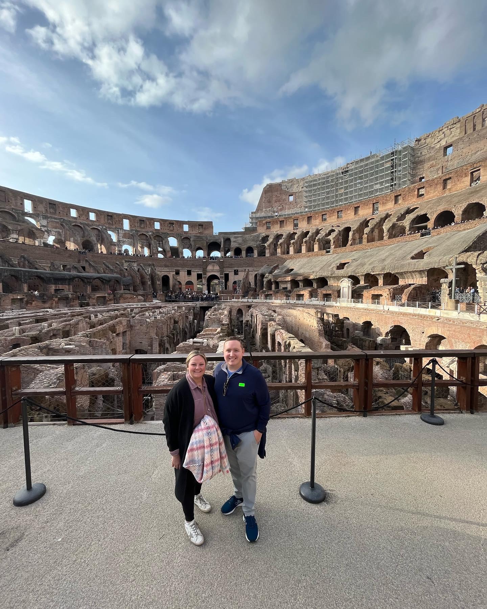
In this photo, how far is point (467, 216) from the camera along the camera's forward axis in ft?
90.6

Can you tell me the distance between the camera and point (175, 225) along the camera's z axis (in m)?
58.0

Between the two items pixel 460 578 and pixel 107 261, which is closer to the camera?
pixel 460 578

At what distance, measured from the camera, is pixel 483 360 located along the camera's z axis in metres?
10.8

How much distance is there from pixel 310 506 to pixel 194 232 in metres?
60.8

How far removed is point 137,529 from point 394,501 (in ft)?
6.99

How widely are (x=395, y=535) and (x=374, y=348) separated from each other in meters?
16.7

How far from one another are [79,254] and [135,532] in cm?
4153

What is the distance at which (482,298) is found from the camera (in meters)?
15.0

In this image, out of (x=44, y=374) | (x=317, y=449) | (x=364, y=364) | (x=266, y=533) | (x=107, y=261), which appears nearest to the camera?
(x=266, y=533)

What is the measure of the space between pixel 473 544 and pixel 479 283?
1826 cm

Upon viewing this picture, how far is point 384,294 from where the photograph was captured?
21.6 m

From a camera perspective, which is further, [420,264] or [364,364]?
[420,264]

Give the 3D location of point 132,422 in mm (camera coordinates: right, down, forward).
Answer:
(-1461, 1550, 3578)

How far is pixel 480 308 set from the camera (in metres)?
12.3

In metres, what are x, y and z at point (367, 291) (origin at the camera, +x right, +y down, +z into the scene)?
(10.62, -1.08, 23.23)

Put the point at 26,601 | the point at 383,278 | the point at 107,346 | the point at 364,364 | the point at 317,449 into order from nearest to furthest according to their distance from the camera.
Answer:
the point at 26,601, the point at 317,449, the point at 364,364, the point at 107,346, the point at 383,278

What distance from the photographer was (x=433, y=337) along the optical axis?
1400 cm

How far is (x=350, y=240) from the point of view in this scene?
40500mm

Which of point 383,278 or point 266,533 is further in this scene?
point 383,278

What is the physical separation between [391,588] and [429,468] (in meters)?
1.46

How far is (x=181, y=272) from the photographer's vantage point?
48250 mm

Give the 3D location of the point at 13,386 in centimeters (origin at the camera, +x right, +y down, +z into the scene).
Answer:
(-299, 107, 353)
